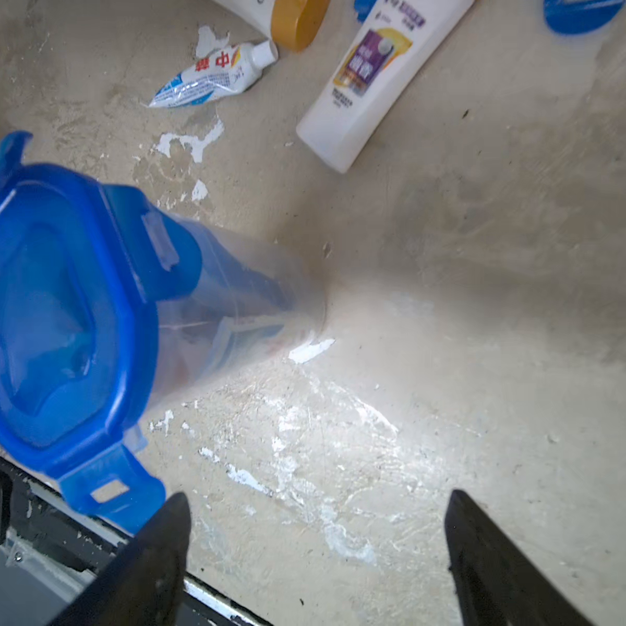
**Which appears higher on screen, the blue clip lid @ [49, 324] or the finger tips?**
the blue clip lid @ [49, 324]

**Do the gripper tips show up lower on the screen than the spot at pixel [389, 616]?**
no

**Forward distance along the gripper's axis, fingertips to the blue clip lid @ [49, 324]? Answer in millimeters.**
26

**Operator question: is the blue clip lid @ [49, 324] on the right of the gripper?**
no

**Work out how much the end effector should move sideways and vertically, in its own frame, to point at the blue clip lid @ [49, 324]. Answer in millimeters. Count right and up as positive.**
[-78, 39]

